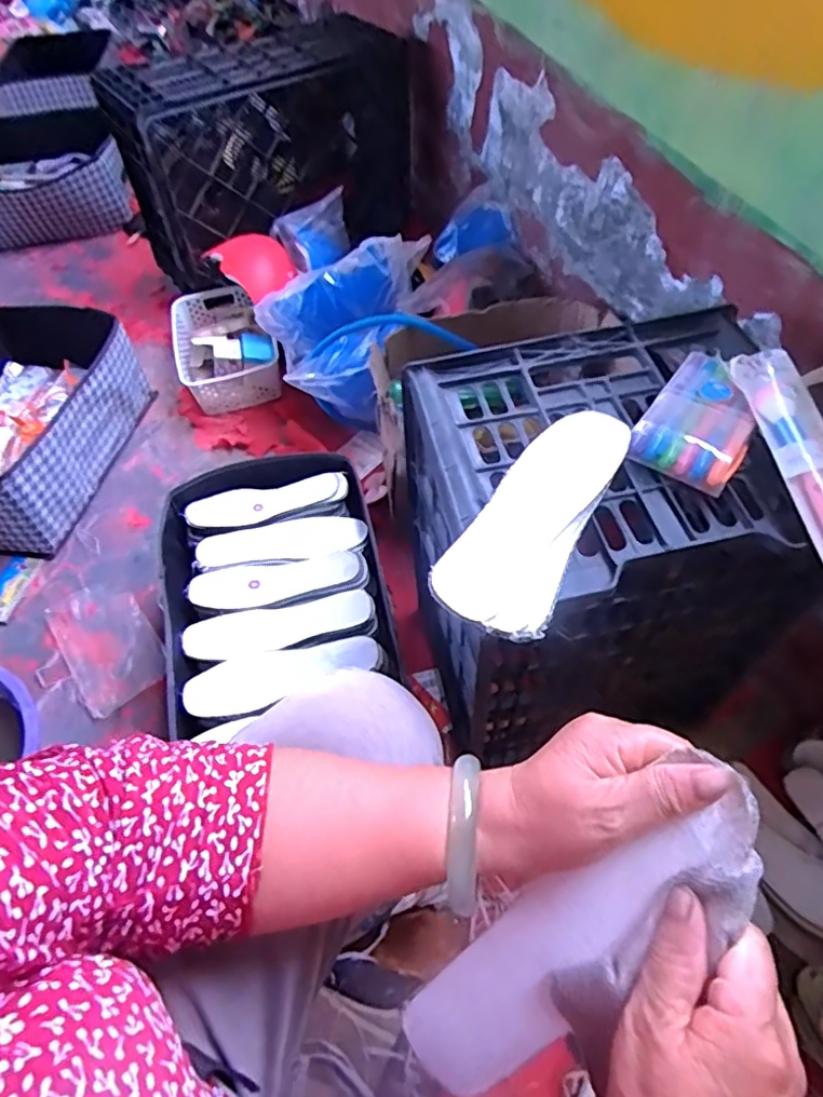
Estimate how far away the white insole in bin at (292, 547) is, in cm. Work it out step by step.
Opposite edges: (195, 556), (368, 529)
Real size ≈ 24.5 cm
Size in the image = √((368 − 195)² + (556 − 529)²) = 175 px
Focal length ≈ 620 px
Depth = focal length × real size / size in the image = 620 × 24.5 / 175 = 86.8 cm
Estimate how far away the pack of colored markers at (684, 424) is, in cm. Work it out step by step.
Opposite edges: (719, 357), (641, 464)
Real size ≈ 11.1 cm
Size in the image = √((719 − 641)² + (464 − 357)²) = 132 px
Depth = focal length × real size / size in the image = 620 × 11.1 / 132 = 52.1 cm
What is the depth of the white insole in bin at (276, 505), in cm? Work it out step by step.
Opposite edges: (184, 519), (348, 489)
Real size ≈ 24.4 cm
Size in the image = √((348 − 184)² + (519 − 489)²) = 167 px
Depth = focal length × real size / size in the image = 620 × 24.4 / 167 = 90.6 cm
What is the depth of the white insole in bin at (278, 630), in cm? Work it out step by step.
Opposite edges: (182, 646), (374, 609)
Real size ≈ 24.7 cm
Size in the image = √((374 − 182)² + (646 − 609)²) = 196 px
Depth = focal length × real size / size in the image = 620 × 24.7 / 196 = 78.1 cm
